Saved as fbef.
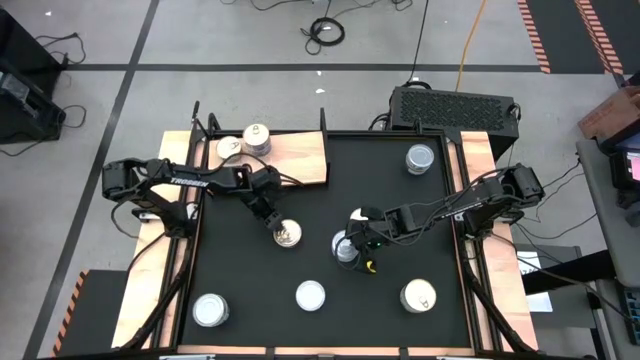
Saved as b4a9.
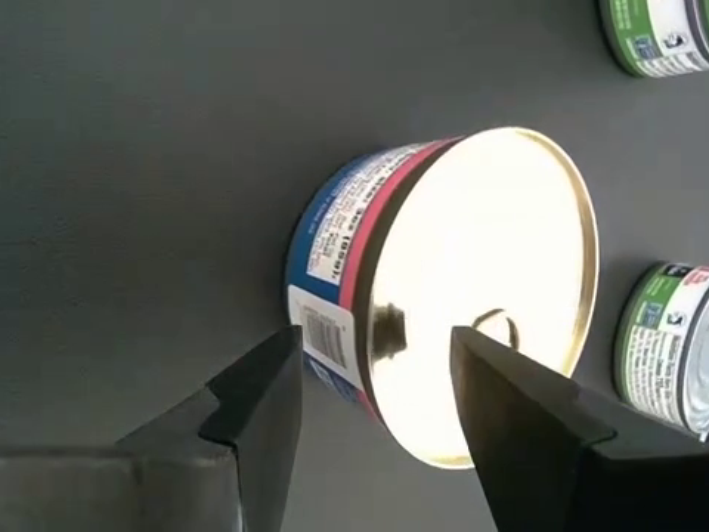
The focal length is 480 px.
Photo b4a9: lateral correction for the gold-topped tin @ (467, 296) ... right
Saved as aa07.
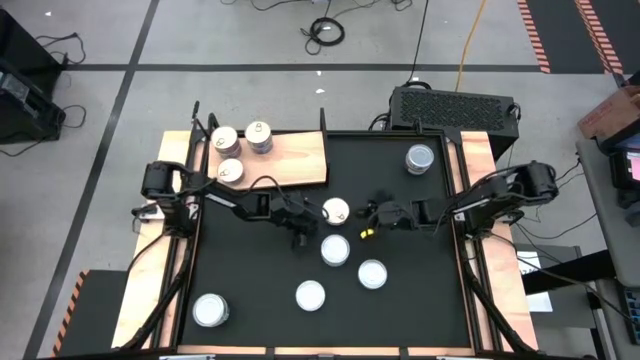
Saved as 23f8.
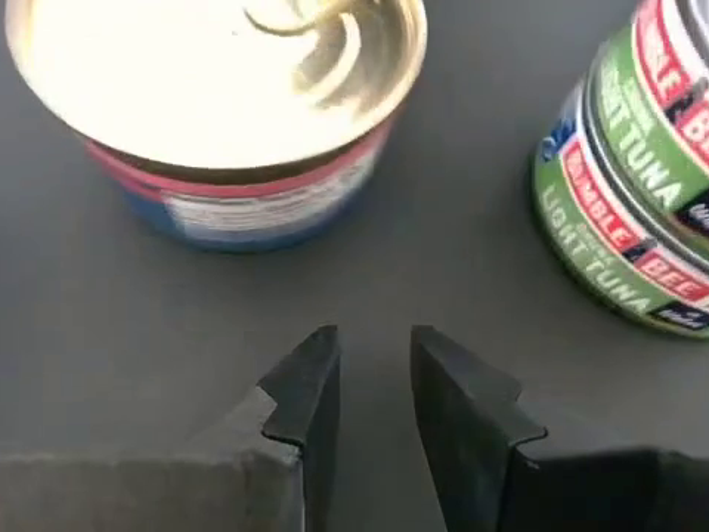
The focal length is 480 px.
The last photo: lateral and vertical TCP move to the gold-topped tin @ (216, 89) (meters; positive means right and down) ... (-0.03, -0.06)
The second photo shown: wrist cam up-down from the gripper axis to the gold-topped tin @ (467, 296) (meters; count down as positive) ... -0.01
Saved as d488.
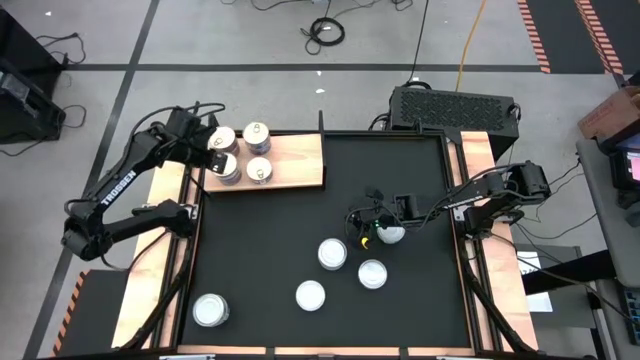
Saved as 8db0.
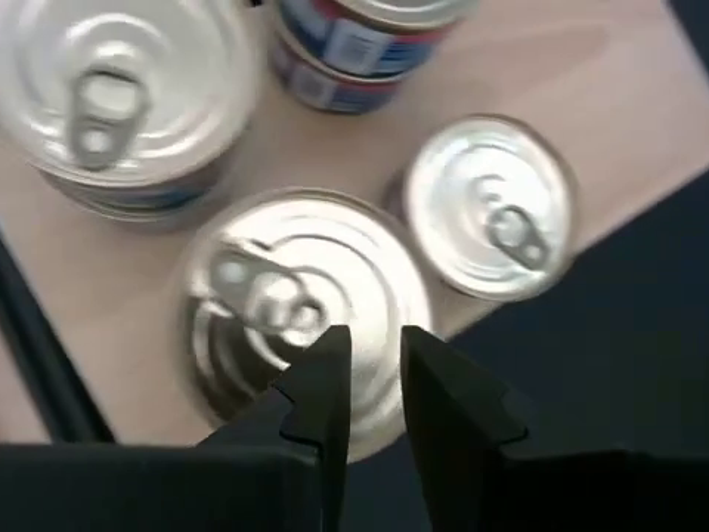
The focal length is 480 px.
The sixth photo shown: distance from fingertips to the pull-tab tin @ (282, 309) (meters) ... 0.05
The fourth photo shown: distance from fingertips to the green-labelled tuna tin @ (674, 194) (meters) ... 0.07
